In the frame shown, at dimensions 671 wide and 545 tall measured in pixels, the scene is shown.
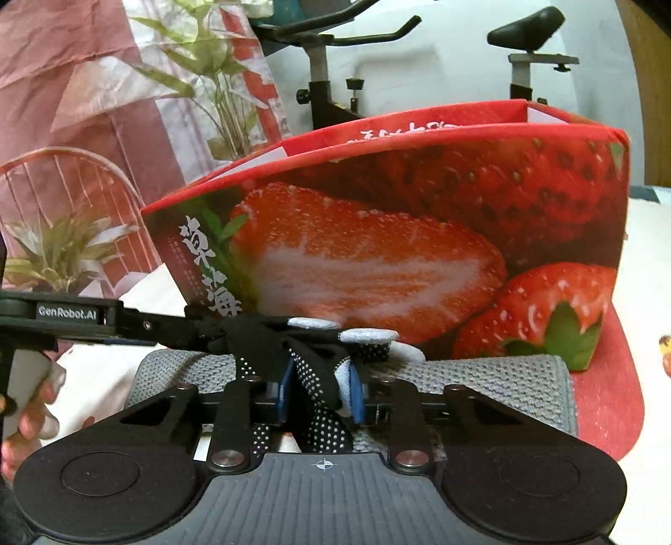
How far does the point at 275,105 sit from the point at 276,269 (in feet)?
2.460

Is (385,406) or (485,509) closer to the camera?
(485,509)

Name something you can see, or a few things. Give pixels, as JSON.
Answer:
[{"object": "grey knitted cloth", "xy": [482, 390]}]

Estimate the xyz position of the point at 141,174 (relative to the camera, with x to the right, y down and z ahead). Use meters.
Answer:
(-0.323, -0.210, 0.465)

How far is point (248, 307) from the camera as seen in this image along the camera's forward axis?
8.41 inches

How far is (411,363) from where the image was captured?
144 millimetres

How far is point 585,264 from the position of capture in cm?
9.5

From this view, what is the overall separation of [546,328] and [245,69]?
82.9 cm

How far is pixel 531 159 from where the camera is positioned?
0.085m

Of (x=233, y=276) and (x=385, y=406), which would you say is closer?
(x=385, y=406)

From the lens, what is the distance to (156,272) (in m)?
0.499

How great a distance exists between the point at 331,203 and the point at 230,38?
2.535 ft

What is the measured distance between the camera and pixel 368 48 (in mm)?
858

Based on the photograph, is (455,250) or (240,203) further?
(240,203)

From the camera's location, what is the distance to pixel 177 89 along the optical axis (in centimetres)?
49.2

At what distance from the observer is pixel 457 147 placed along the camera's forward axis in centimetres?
9.7

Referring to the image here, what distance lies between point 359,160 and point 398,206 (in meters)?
0.025

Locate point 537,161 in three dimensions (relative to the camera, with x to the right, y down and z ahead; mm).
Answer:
(77, -46, 85)
